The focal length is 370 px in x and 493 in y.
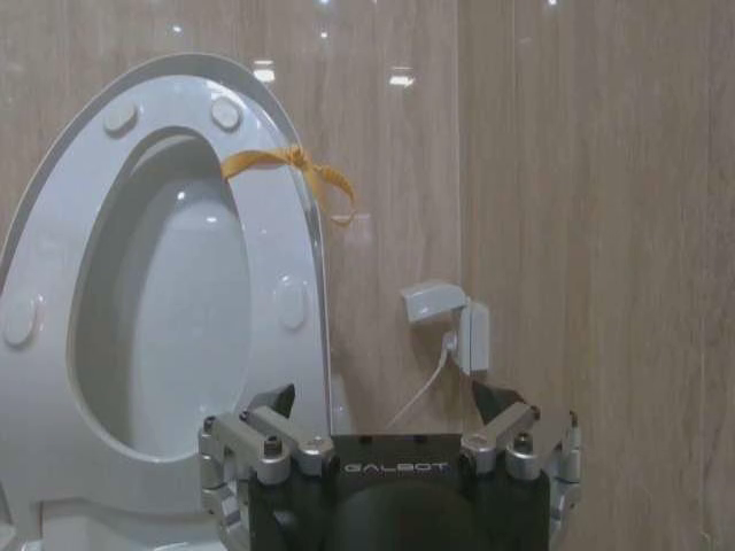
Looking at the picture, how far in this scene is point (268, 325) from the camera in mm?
397

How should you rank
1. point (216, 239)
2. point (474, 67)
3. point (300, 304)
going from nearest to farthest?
point (300, 304) < point (216, 239) < point (474, 67)

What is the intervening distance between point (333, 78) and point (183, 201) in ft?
1.265

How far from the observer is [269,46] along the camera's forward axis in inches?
29.32

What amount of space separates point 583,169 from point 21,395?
602 millimetres

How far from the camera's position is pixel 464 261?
2.430 ft

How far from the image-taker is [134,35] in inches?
28.08

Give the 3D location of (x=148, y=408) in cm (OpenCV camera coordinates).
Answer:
(-27.9, 12.4, 45.9)

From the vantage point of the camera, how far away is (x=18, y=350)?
373 millimetres

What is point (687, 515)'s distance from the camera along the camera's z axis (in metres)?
0.273

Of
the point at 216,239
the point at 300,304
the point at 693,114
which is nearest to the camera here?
the point at 693,114

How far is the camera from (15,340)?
1.223ft

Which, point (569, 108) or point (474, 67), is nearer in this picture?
point (569, 108)

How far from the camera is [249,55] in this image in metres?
0.740

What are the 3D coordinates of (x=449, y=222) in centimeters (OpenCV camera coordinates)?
(16.0, -8.3, 75.2)

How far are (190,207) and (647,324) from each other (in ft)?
1.727

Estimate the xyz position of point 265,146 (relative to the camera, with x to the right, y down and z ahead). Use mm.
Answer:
(-129, -120, 455)

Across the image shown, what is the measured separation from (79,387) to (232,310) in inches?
6.79

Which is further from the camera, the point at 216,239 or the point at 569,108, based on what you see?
the point at 216,239

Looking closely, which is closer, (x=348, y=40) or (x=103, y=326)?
(x=103, y=326)

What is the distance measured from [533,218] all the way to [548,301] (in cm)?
8.7

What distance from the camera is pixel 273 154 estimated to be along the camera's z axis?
0.446 meters

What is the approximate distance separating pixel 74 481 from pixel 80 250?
187 mm
